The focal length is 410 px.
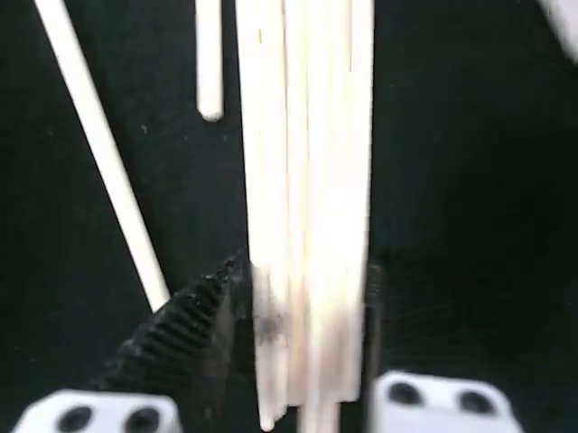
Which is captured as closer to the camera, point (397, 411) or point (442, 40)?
point (397, 411)

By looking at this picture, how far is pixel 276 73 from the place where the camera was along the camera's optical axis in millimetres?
108

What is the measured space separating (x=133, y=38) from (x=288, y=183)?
0.187ft

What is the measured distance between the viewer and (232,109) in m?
0.12

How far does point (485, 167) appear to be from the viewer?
0.409 feet

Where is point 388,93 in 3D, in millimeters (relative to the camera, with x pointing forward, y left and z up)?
(116, -25, 35)

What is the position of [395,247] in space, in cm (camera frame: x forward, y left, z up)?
(13.0, -3.1, -1.0)

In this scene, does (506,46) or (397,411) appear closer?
(397,411)

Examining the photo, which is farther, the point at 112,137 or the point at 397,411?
the point at 112,137

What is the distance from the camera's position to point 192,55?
0.11 metres

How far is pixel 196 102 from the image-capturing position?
0.12 metres

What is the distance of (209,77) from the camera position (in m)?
0.11

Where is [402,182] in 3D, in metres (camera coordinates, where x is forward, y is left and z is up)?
(0.124, -0.031, 0.010)

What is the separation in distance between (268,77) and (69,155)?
2.43 inches

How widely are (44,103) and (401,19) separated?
0.327 feet

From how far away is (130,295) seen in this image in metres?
0.13

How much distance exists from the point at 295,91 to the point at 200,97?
0.03 metres

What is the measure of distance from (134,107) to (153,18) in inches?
0.96

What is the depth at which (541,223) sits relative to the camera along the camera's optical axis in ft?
0.43

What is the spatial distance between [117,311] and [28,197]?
0.04 m

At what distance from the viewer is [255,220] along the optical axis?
0.388ft
